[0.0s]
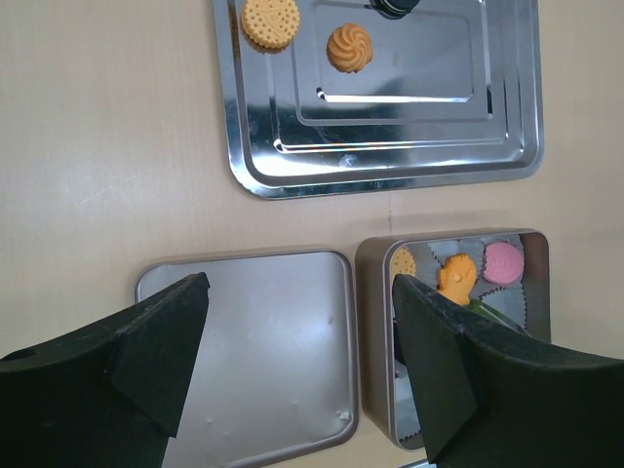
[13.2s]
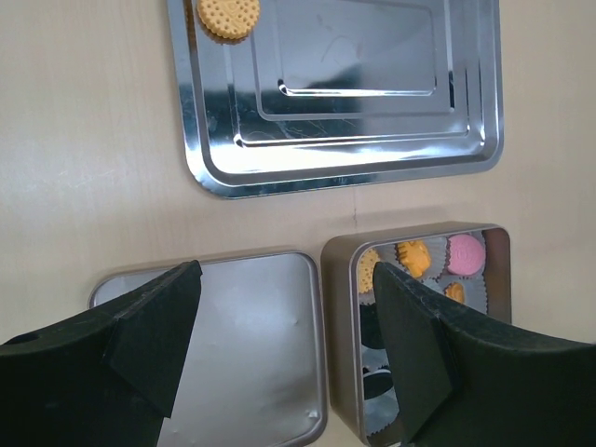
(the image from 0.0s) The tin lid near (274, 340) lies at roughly 33.6 centimetres from the camera.
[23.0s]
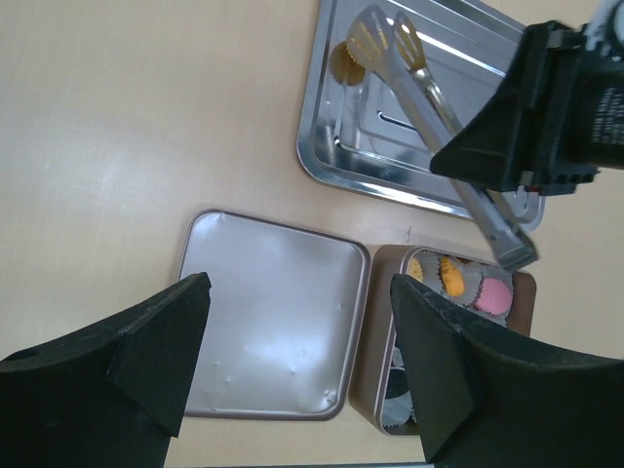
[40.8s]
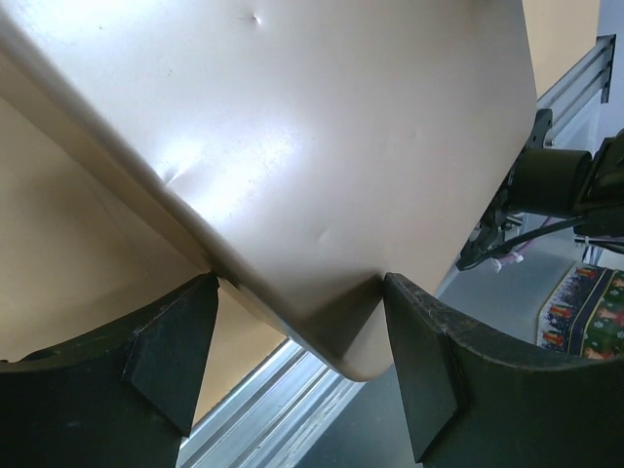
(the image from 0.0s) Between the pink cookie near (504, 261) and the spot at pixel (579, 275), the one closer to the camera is the pink cookie near (504, 261).
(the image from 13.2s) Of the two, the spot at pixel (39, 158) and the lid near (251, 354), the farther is the lid near (251, 354).
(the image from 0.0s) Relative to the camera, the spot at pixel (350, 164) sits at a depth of 35.5 centimetres.
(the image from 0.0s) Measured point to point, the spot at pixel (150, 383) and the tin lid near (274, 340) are 24.6 centimetres apart.
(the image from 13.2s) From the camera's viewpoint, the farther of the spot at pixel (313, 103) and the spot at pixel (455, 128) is the spot at pixel (455, 128).
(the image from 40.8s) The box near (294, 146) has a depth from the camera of 11.0 centimetres.
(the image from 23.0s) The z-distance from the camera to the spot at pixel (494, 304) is 44.2 centimetres.
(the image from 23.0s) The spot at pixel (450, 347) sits 8.6 centimetres from the camera.
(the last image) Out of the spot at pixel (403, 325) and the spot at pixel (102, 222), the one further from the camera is the spot at pixel (102, 222).
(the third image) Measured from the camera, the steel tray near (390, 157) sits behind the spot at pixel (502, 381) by 35.1 centimetres.
